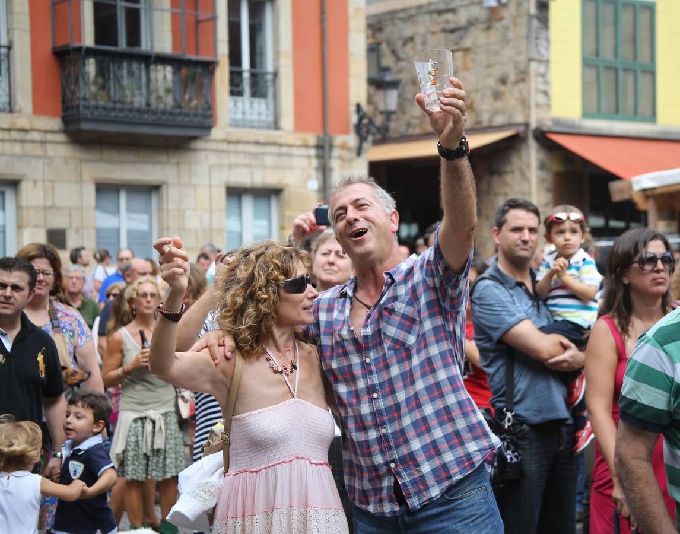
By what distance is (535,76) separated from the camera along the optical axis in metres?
19.6

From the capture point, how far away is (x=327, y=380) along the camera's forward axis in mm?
3754

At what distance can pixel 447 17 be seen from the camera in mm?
20734

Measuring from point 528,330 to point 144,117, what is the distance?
12.0 meters

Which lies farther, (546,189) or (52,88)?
(546,189)

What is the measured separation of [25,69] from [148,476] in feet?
31.8

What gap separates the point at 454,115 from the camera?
303 cm

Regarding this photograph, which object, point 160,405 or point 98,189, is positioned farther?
point 98,189

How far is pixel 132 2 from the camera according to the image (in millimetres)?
16531

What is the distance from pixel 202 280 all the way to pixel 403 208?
15571 mm

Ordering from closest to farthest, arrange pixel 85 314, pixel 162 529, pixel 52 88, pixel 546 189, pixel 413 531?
pixel 413 531 → pixel 162 529 → pixel 85 314 → pixel 52 88 → pixel 546 189

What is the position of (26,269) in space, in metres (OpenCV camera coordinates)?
(-1.66, 0.01, 5.27)

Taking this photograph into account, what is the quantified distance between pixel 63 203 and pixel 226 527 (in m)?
12.8

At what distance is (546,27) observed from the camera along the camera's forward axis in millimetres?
19688

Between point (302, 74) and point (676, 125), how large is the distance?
8.90m

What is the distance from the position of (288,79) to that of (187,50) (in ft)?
6.53

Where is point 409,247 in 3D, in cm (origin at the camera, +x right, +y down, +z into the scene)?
(151, -43, 2172)

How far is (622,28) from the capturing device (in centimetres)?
2089

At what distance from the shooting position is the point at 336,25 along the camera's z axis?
1833cm

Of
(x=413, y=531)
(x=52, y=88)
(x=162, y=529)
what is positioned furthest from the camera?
(x=52, y=88)

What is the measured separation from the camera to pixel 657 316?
4648 millimetres

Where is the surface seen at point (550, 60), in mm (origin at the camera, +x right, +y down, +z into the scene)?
(4222, -4139, 19875)

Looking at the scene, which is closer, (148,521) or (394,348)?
(394,348)
